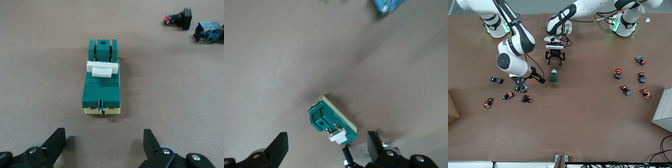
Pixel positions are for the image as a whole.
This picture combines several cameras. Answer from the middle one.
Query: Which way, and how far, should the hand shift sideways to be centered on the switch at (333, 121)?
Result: Looks like 4 mm right.
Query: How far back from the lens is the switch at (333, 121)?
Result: Roughly 268 mm.
